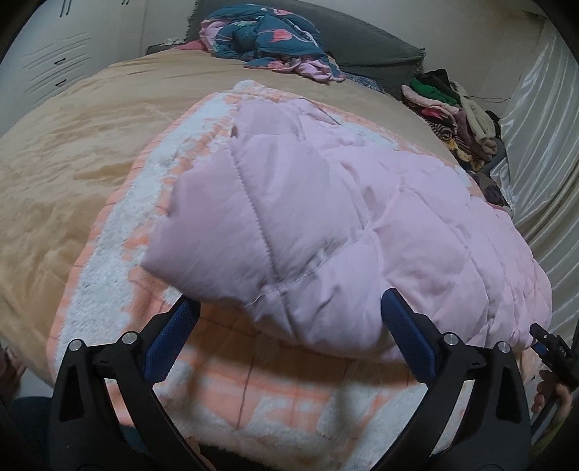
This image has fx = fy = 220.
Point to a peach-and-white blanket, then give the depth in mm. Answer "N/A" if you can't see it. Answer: [253, 384], 140 mm
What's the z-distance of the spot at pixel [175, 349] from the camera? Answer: roughly 77 mm
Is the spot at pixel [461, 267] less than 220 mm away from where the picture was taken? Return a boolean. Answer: true
